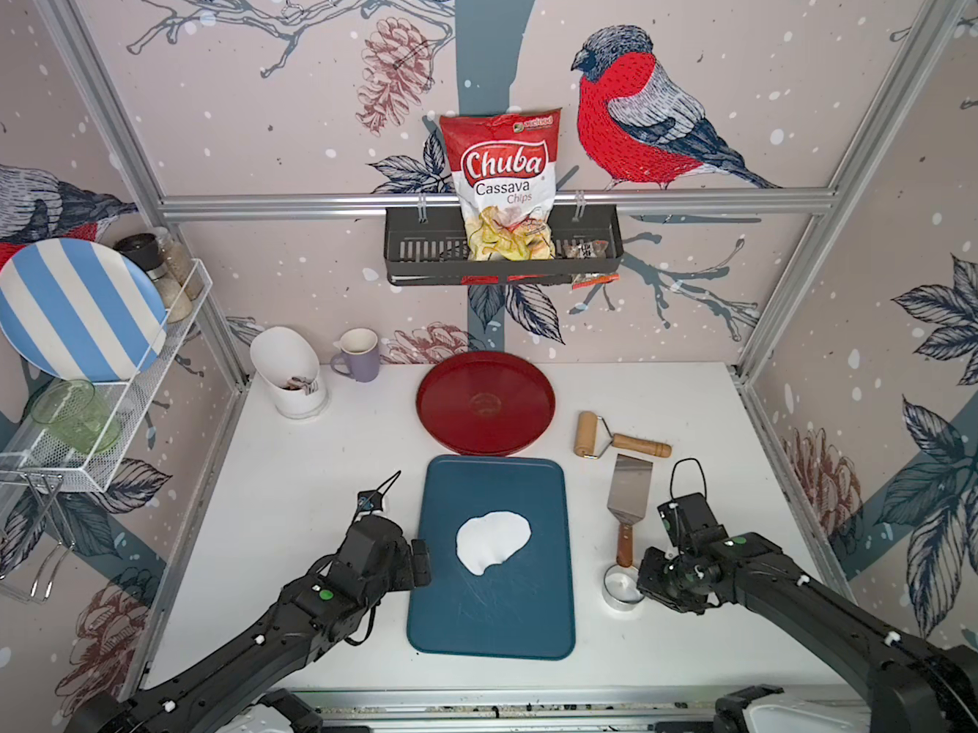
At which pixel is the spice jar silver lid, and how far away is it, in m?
(178, 263), 0.869 m
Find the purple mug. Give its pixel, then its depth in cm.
(358, 357), 116.4 cm
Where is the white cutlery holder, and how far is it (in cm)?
(287, 358), 109.9 cm
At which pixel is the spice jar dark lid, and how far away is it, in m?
(147, 251), 0.802 m
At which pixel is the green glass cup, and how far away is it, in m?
(72, 409), 0.719 m
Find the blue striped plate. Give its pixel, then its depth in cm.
(85, 310), 74.8 cm
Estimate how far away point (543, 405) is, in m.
1.18
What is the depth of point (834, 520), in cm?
99.6
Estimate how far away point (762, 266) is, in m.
1.11
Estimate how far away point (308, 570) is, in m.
0.66
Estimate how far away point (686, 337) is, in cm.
123.7
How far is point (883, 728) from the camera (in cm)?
43.1
